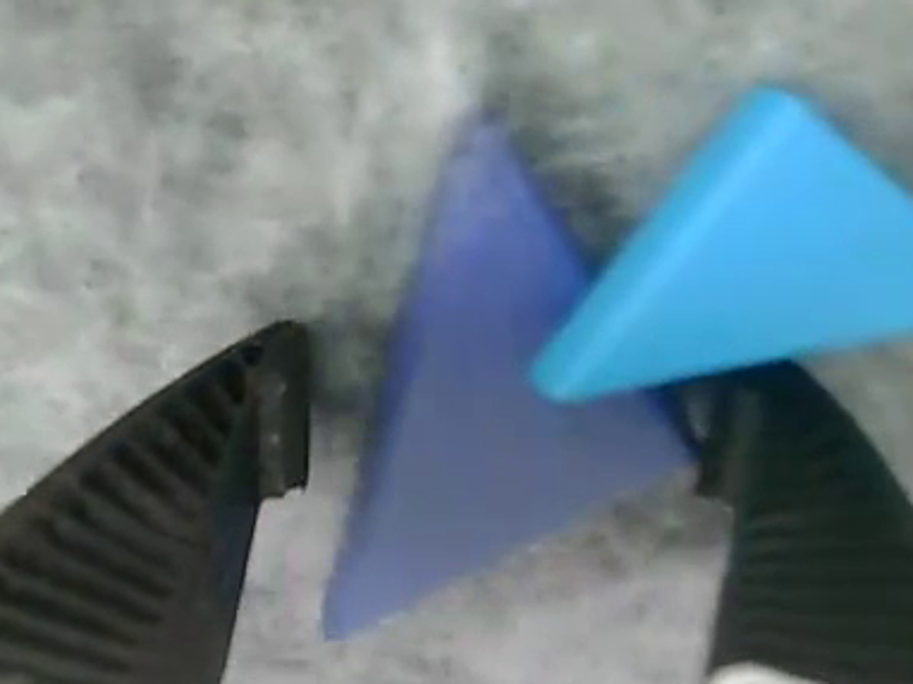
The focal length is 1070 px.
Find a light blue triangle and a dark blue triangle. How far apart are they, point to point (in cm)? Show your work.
Light blue triangle: pixel (766, 247), depth: about 9.6 cm
Dark blue triangle: pixel (445, 474), depth: about 11.4 cm
Gap across the image: about 3.7 cm
Depth gap = 11.4 - 9.6 = 1.8 cm
Total distance = sqrt(gap across the image^2 + depth gap^2) = sqrt(3.7^2 + 1.8^2) = 4.1 cm
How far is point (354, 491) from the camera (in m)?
0.123
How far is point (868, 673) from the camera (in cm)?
7.9
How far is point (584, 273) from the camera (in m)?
0.105
